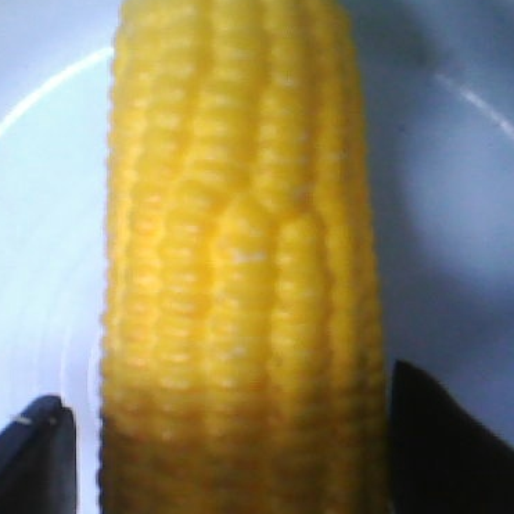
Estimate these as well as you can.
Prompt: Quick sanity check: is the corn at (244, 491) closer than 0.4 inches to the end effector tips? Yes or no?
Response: no

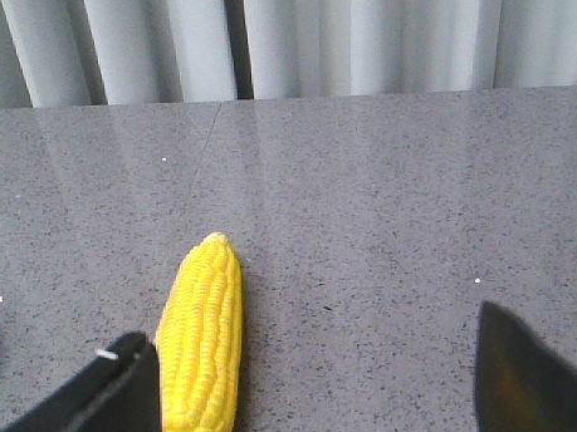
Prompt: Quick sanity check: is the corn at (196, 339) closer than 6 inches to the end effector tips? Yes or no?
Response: no

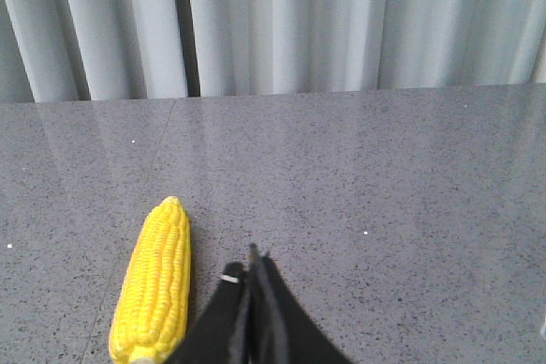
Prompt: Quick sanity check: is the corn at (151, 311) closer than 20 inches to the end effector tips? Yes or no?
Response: yes

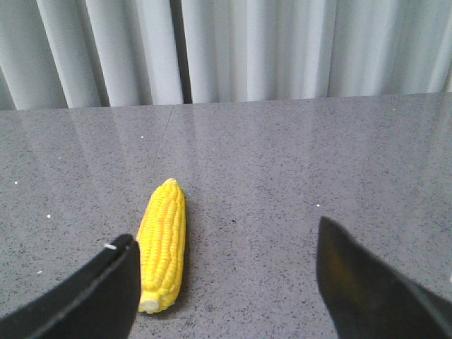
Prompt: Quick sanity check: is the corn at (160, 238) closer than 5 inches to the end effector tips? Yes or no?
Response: no

